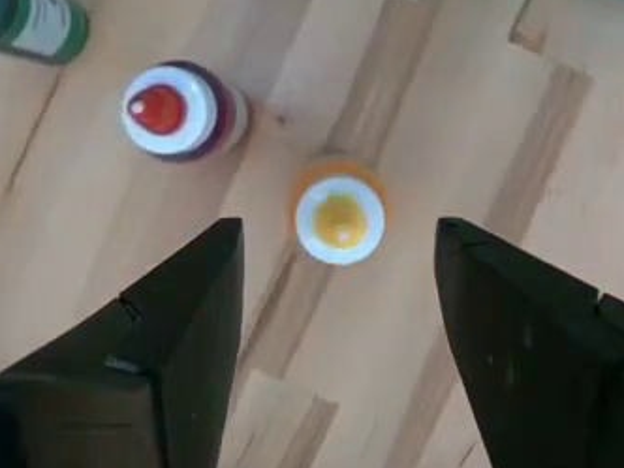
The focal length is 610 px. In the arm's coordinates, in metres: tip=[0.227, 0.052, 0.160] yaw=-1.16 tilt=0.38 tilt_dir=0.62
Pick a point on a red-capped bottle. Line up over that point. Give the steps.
Red-capped bottle: pixel (177, 111)
Spot straight below the gripper: (349, 215)
Offset right in the image ~ -0.050 m
Offset up in the image ~ 0.030 m
Image right, in the arm's axes = (cos(yaw), sin(yaw)) = (cos(-1.16), sin(-1.16)) = (0.399, -0.917)
Image up, in the arm's axes = (-sin(yaw), cos(yaw)) = (0.917, 0.399)
Move = offset right * image right + offset up * image up = -0.050 * (0.399, -0.917) + 0.030 * (0.917, 0.399) = (0.008, 0.058) m
Target = tip + move = (0.227, 0.052) + (0.008, 0.058) = (0.235, 0.110) m
Length of the move = sqrt(0.008**2 + 0.058**2) = 0.059 m
Lined up to begin with (within 0.02 m)? 0.059 >= 0.02, so no
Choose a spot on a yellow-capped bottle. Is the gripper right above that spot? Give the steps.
Yellow-capped bottle: pixel (337, 215)
Spot straight below the gripper: (349, 215)
Offset right in the image ~ -0.003 m
Offset up in the image ~ 0.000 m
Image right, in the arm's axes = (cos(yaw), sin(yaw)) = (cos(-1.16), sin(-1.16)) = (0.399, -0.917)
Image up, in the arm's axes = (-sin(yaw), cos(yaw)) = (0.917, 0.399)
Move = offset right * image right + offset up * image up = -0.003 * (0.399, -0.917) + 0.000 * (0.917, 0.399) = (-0.001, 0.003) m
Target = tip + move = (0.227, 0.052) + (-0.001, 0.003) = (0.226, 0.055) m
Length of the move = sqrt((-0.001)**2 + 0.003**2) = 0.003 m
Lined up (within 0.02 m)? 0.003 < 0.02, so yes
